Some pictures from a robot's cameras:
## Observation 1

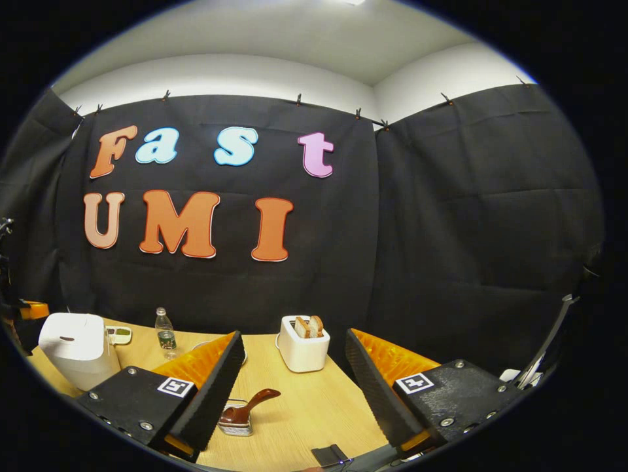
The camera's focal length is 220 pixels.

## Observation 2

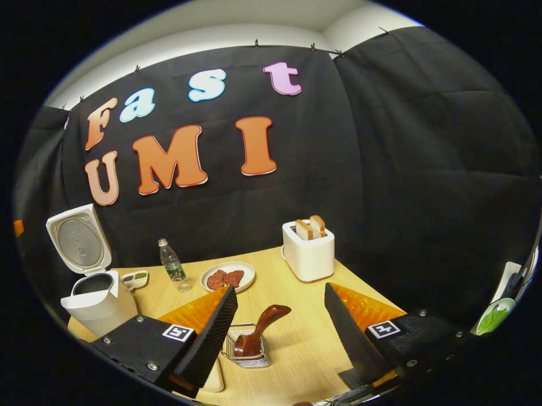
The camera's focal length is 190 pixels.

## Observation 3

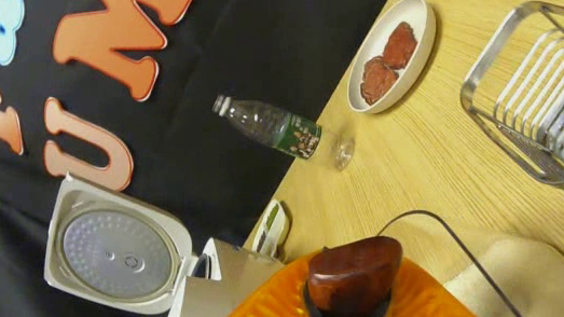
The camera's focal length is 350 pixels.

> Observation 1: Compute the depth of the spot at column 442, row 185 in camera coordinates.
77.1 centimetres
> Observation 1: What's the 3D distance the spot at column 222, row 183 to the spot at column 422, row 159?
94.3 centimetres
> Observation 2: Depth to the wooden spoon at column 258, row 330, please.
22.2 centimetres
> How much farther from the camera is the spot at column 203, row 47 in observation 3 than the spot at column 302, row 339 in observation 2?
43.7 centimetres
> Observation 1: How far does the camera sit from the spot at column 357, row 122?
108.9 centimetres
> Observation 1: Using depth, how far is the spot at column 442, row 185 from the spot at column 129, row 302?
157.5 centimetres
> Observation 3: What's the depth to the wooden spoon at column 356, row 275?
9.6 centimetres
